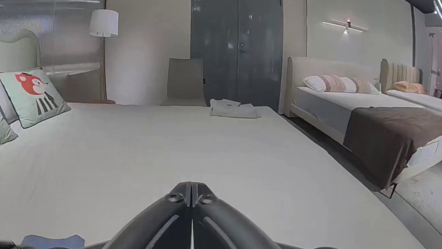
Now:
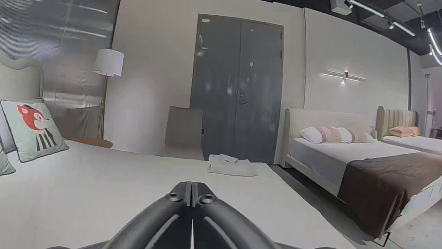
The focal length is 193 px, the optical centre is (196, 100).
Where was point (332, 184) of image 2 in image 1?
[337, 131]
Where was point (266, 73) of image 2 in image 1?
[266, 22]
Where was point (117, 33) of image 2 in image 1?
out of view
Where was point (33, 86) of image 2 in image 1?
[30, 56]
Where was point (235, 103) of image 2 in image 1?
[236, 56]
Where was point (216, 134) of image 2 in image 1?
[219, 86]
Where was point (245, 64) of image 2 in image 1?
[244, 14]
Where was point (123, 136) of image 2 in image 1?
[126, 96]
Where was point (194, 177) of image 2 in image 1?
[196, 121]
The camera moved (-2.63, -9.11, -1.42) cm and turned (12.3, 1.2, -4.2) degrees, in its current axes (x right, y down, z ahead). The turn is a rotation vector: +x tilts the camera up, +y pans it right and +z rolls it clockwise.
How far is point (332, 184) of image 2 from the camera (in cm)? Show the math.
In image 1: (337, 131)
Lens distortion: too large to triangulate
Estimated depth ≈ 151.5 cm
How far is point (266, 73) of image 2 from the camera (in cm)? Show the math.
In image 1: (266, 22)
Lens distortion: too large to triangulate
Estimated depth ≈ 294.6 cm
